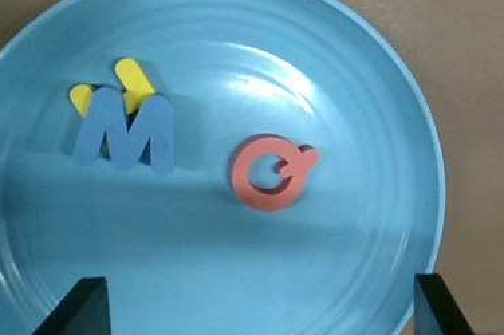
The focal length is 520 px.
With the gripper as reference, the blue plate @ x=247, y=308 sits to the left.
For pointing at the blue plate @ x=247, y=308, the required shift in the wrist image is down.
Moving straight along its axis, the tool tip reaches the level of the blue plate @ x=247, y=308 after 6.2 cm.
